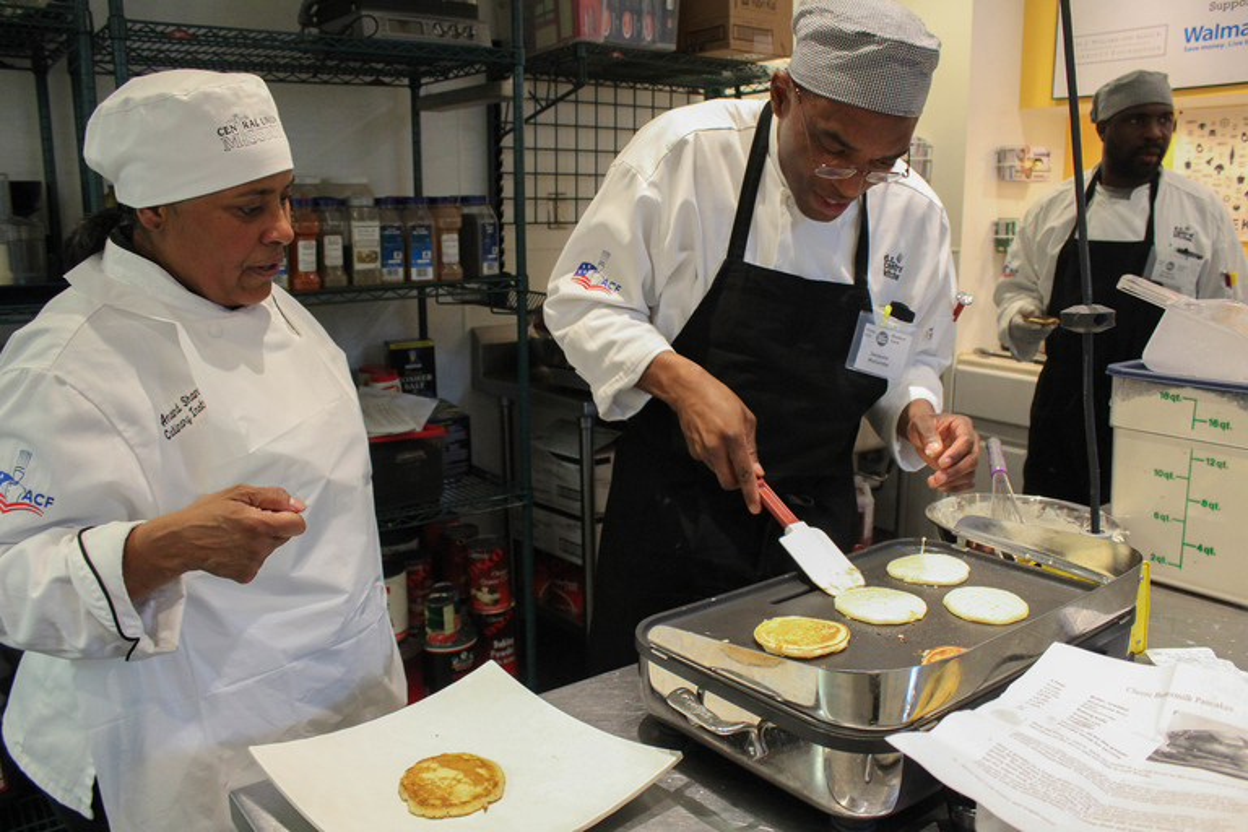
the pancake on plate located at 450,785 maximum length (cm) ... 11
length estimate for the stainless steel griddle located at 866,676 (cm) ... 49
camera depth of the white chef hat located at 186,135 (cm) ... 164
the eyeglasses located at 845,171 maximum length (cm) ... 17
the pancake on plate located at 450,785 range from camera (cm) ... 138
measured depth of the eyeglasses located at 845,171 (cm) ... 175
